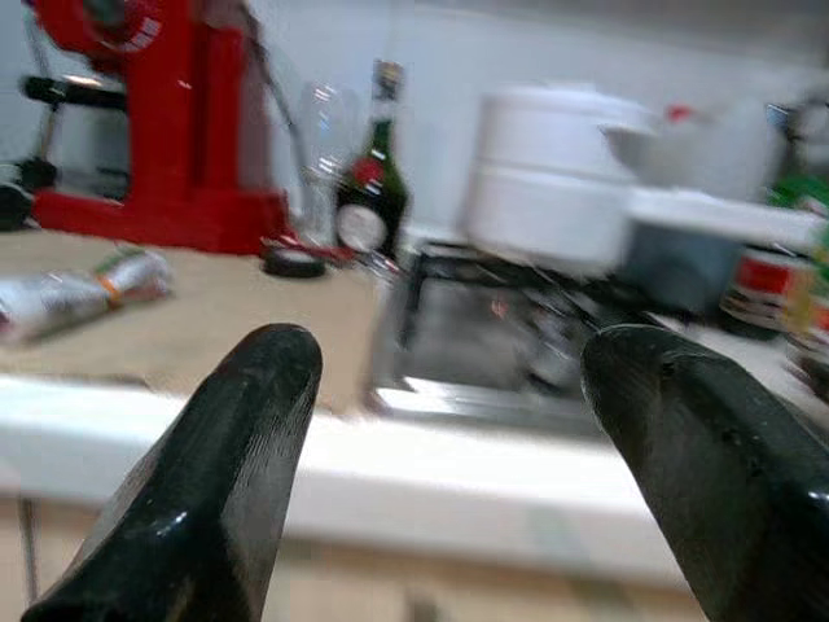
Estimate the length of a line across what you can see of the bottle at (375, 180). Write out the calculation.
Physical size ≈ 22.7 cm
Opposite edges: (360, 251), (400, 67)
Size in pixels = √((400 - 360)² + (251 - 67)²) = 188 px
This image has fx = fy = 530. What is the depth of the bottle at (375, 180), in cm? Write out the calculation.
Depth = focal length × physical size / size in pixels = 530 × 22.7 / 188 = 64.0 cm
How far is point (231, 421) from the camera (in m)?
0.07
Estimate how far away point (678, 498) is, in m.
0.08
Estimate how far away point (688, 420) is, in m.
0.07
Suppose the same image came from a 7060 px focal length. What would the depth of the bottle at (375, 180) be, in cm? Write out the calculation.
Depth = focal length × physical size / size in pixels = 7060 × 22.7 / 188 = 852.5 cm
